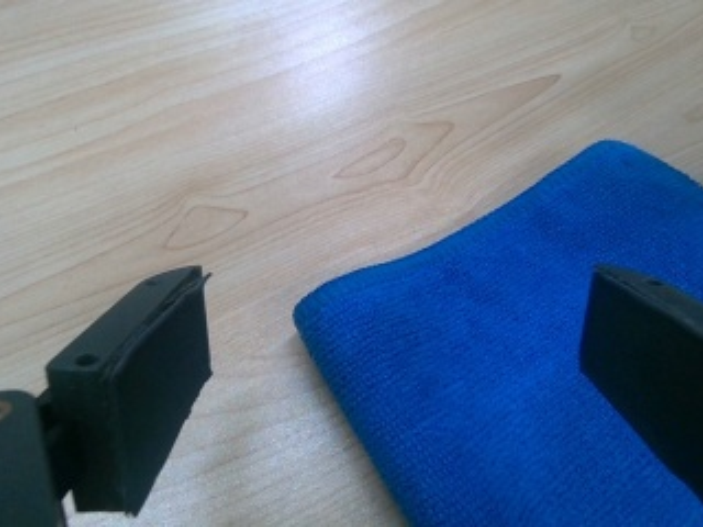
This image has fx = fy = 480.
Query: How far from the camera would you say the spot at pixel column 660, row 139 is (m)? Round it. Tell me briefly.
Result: The distance from the camera to the spot at pixel column 660, row 139 is 0.22 m.
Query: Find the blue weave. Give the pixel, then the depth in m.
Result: column 559, row 363, 0.15 m
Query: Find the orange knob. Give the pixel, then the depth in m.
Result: I can't tell, because I don't see any orange knob.
